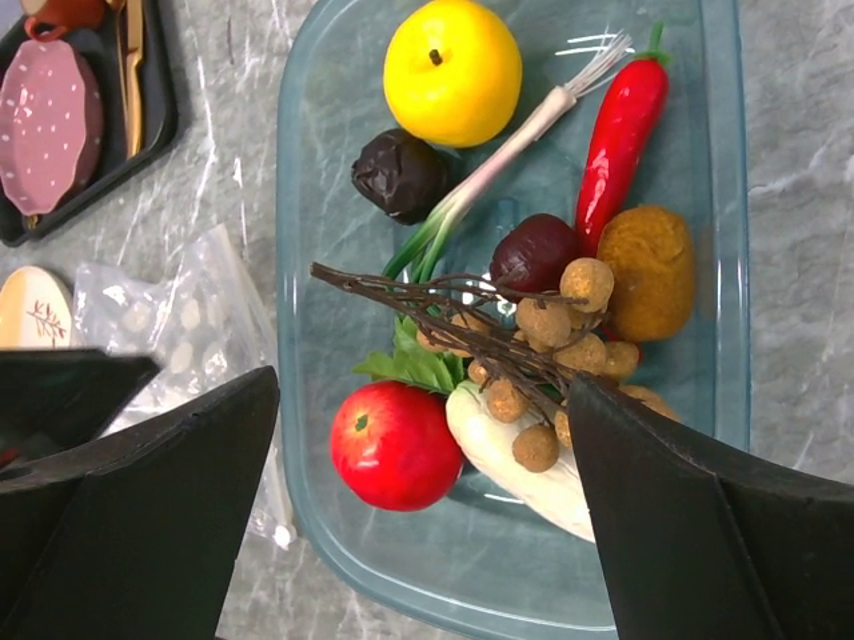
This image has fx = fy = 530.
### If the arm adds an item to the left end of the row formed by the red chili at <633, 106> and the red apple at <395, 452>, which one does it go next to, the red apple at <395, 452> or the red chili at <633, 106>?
The red apple

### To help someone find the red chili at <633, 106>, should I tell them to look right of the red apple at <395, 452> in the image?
Yes

